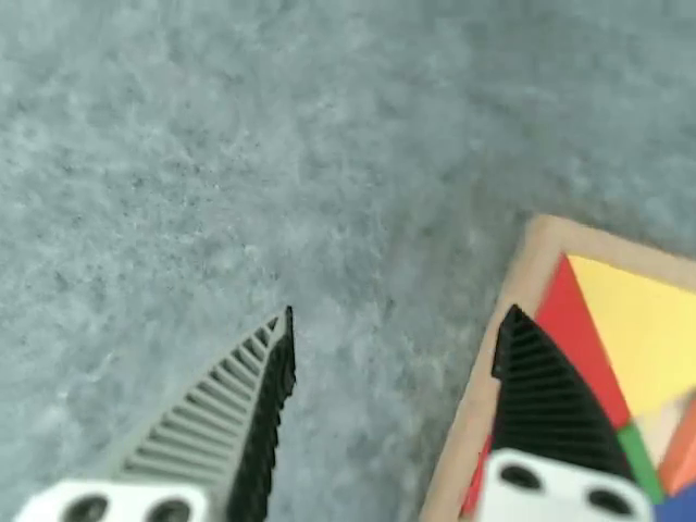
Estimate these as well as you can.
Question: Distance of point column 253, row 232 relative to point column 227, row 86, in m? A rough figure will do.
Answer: 0.04 metres

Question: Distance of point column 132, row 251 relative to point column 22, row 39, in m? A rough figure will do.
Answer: 0.07 metres

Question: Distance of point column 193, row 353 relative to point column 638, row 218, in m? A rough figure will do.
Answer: 0.15 metres

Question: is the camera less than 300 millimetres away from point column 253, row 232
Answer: Yes

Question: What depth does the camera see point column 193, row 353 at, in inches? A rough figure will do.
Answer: 6 inches

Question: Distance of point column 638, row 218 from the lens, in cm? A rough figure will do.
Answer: 16 centimetres

